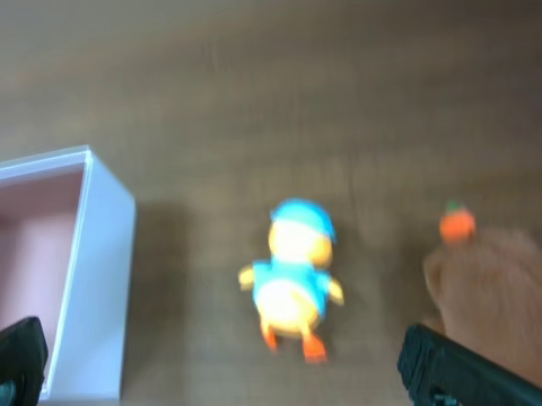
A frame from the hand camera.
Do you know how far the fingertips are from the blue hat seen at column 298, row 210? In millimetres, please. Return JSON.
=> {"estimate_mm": 211}
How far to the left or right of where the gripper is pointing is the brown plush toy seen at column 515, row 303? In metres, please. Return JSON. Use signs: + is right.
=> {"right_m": 0.155}
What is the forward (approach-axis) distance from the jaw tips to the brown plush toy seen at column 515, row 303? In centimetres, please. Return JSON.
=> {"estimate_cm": 8.5}
